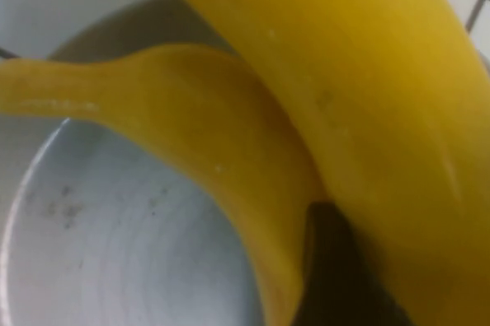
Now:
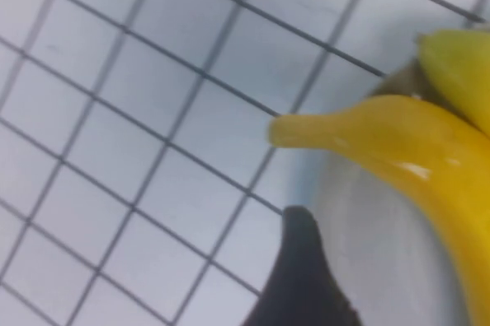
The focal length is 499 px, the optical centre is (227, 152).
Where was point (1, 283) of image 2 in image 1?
out of view
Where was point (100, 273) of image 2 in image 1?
out of view
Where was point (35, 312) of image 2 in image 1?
out of view
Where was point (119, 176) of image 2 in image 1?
out of view
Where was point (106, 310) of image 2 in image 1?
out of view
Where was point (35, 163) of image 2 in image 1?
out of view
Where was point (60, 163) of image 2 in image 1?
out of view
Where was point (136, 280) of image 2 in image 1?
out of view
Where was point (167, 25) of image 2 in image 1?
out of view
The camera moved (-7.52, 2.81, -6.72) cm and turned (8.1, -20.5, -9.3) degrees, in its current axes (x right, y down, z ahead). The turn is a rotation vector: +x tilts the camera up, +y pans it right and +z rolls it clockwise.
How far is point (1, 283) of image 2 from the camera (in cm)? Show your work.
Same point in image 1: out of view, so can't triangulate
Depth by eye ≈ 28.1 cm
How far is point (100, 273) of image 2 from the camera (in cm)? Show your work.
Same point in image 1: out of view, so can't triangulate
Depth by eye ≈ 26.4 cm
